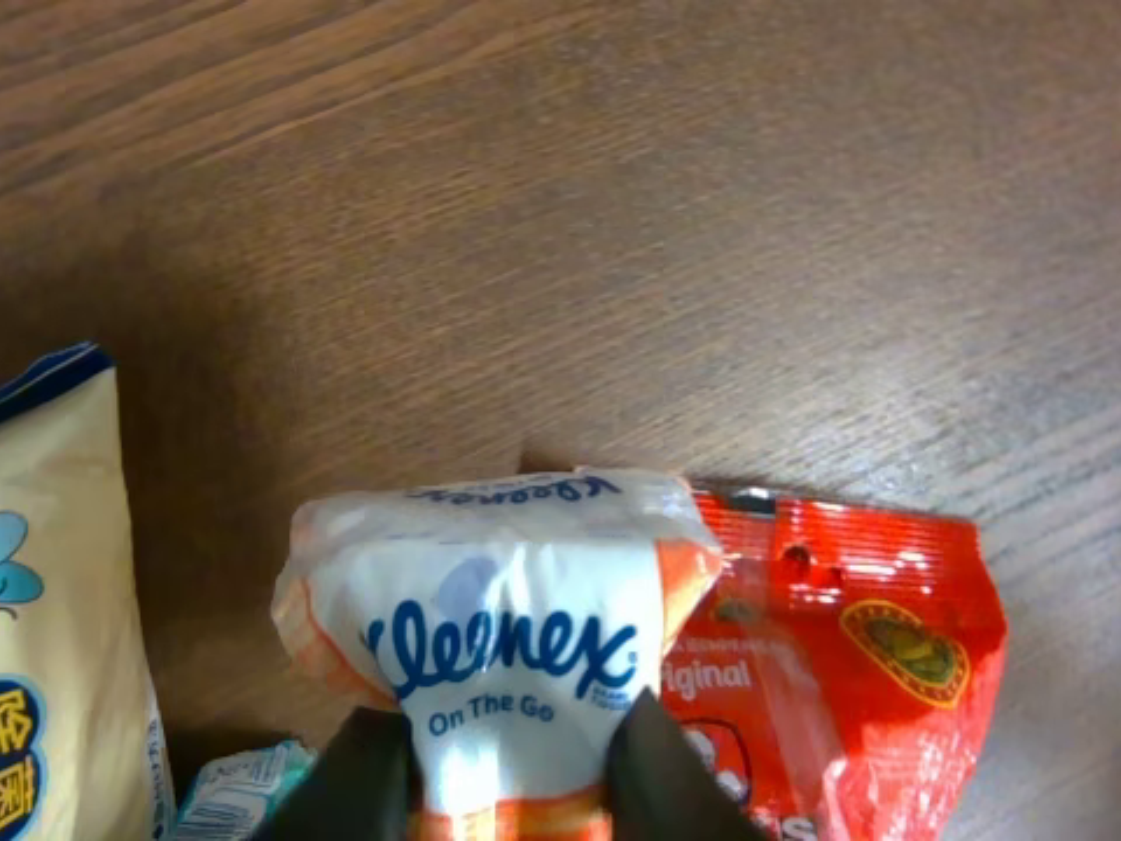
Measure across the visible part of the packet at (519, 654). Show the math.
Actual span ≈ 4.0 cm
Edges: (293, 654), (662, 654)
Apparent span = 662 − 293 = 369 px
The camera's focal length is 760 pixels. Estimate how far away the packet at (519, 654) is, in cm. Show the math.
Depth = focal length × actual span ÷ apparent span = 760 × 4.0 ÷ 369 = 8.2 cm
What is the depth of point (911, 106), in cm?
17.2
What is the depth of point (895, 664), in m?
0.157
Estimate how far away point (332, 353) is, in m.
0.150
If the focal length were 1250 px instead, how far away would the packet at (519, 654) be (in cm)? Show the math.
Depth = focal length × actual span ÷ apparent span = 1250 × 4.0 ÷ 369 = 13.6 cm
